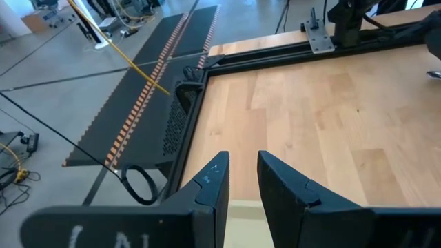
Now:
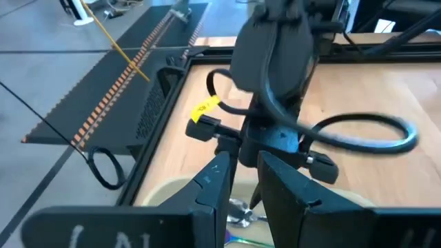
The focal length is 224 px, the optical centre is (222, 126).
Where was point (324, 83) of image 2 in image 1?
[355, 76]
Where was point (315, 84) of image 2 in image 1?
[345, 79]
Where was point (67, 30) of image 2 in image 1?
[89, 54]
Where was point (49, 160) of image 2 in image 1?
[87, 180]
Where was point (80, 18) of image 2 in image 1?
[99, 41]
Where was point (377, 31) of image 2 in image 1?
[407, 7]
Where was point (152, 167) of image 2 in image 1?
hidden
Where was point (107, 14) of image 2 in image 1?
[123, 33]
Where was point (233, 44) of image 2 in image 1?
[248, 48]
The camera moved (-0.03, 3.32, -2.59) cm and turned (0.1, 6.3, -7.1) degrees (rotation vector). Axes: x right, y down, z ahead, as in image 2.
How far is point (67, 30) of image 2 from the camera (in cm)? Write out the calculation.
Match in image 1: (89, 54)
Lens distortion: small
Without the rotation = (89, 54) rotated by (-0.1, -6.3, 7.1) degrees = (64, 30)
Disparity in x = 64 - 67 = -3 px, too small to triangulate
Estimated depth ≈ 323.3 cm
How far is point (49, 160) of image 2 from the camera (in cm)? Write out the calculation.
Match in image 1: (87, 180)
Lens distortion: small
Without the rotation = (87, 180) rotated by (-0.1, -6.3, 7.1) degrees = (45, 165)
Disparity in y = 165 - 160 = 5 px, too small to triangulate
Estimated depth ≈ 155.9 cm
